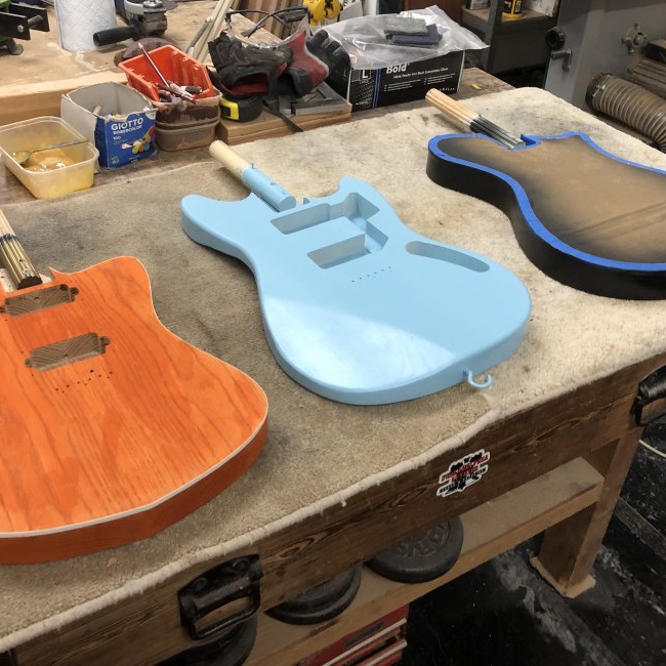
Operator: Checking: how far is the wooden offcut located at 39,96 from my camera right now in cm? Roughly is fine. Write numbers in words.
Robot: one hundred forty-eight centimetres
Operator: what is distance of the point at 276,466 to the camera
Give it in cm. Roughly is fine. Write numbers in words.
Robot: one hundred centimetres
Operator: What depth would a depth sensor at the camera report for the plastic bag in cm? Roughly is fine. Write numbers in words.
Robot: one hundred sixty-four centimetres
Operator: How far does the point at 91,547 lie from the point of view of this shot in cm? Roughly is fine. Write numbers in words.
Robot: ninety-two centimetres
